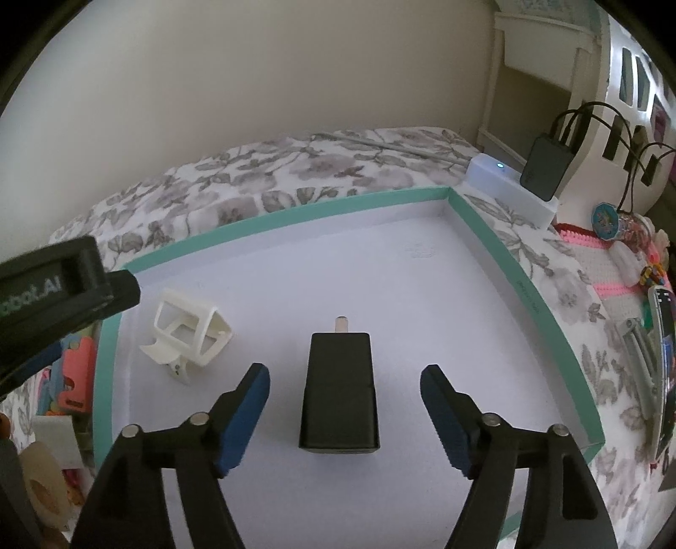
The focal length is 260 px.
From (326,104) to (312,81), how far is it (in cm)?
4.7

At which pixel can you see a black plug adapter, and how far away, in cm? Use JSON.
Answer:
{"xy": [339, 391], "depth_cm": 9.7}

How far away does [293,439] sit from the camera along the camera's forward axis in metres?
0.119

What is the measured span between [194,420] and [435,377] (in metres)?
0.090

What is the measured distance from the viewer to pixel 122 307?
0.084m

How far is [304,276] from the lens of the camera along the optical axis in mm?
178

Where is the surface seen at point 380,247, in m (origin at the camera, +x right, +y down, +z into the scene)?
(0.028, -0.038, 0.192)

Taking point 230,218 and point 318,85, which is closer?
point 230,218

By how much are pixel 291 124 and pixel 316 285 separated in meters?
0.335

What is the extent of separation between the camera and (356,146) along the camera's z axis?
1.003 ft

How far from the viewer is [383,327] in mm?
155

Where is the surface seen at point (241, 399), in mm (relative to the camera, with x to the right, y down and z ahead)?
(-35, 35, 80)

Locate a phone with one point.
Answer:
[666, 359]

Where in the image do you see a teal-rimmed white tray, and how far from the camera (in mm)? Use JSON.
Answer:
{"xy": [524, 287], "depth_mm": 144}

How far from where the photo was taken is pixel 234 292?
0.172m

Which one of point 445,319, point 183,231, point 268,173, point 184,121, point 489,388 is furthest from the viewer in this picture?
point 184,121

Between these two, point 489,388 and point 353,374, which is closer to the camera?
point 353,374

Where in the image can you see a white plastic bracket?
(190, 334)

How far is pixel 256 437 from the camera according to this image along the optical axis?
11.9 cm

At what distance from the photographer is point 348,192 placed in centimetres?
22.6

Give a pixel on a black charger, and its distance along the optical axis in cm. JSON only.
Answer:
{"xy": [547, 167], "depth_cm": 17.3}

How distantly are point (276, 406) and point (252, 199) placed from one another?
0.187 meters
